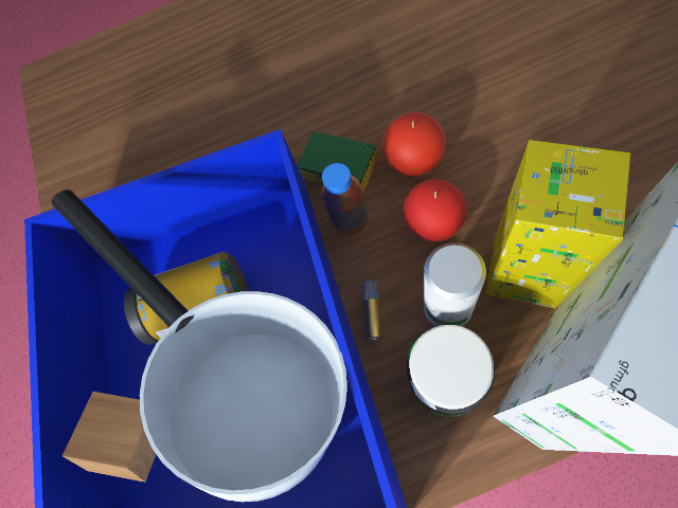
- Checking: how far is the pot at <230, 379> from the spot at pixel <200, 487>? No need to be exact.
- 14cm
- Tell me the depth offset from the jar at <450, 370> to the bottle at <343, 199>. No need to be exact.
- 9cm
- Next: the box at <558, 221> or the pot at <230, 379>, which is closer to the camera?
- the box
